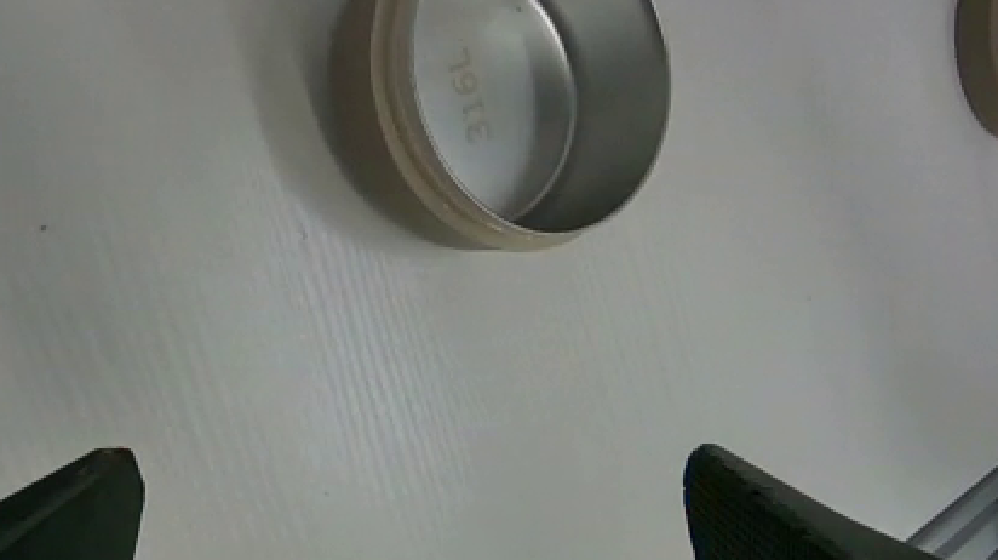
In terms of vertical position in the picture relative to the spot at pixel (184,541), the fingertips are further up.
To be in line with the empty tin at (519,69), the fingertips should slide 43 mm right.
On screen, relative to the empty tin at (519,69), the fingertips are lower.
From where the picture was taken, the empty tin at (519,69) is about 361 mm away.
